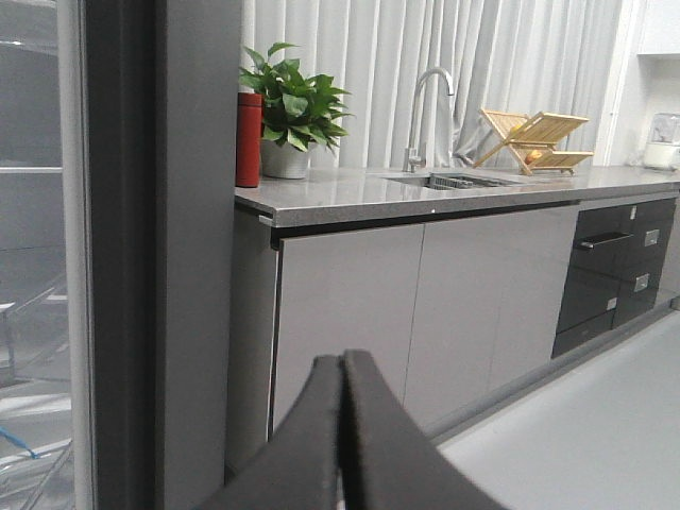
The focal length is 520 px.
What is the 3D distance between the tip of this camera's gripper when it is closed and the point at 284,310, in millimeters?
1044

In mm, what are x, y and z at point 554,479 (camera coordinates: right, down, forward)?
(669, 752, 1674)

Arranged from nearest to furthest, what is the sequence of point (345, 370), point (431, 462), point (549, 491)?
point (431, 462) < point (345, 370) < point (549, 491)

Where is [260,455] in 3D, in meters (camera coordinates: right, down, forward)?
(-0.012, 0.030, 0.074)

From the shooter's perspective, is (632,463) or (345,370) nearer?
(345,370)

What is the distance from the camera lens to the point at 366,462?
0.244 ft

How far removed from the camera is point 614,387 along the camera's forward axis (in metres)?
2.256

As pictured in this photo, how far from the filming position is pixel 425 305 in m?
1.508

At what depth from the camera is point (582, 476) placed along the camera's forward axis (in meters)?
1.696

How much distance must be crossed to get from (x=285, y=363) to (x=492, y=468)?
0.928 meters

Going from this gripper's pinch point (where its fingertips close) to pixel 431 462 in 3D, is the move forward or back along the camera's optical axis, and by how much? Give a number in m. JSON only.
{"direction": "back", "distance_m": 0.043}

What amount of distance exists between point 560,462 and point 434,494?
196.0 centimetres

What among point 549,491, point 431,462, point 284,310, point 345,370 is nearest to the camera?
point 431,462

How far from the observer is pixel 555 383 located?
2250 mm

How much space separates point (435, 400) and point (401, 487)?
166.7 cm

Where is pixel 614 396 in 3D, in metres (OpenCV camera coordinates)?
(1.123, 0.634, 2.179)

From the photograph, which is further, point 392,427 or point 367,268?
point 367,268

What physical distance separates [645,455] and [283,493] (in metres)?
2.177

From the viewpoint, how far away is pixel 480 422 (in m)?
1.932

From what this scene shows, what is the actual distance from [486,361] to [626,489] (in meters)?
0.564

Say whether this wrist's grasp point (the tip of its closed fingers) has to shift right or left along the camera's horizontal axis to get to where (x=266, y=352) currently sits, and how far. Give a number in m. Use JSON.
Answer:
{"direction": "left", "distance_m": 0.171}

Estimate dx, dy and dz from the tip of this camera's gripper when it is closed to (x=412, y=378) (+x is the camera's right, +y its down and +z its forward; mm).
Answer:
(201, 366, 1419)

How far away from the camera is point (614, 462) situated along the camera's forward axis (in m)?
1.774

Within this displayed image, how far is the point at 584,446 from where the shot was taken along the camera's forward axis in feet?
6.049

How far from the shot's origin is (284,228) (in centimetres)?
110.6

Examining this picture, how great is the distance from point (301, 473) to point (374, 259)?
1251 millimetres

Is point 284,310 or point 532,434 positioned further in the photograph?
point 532,434
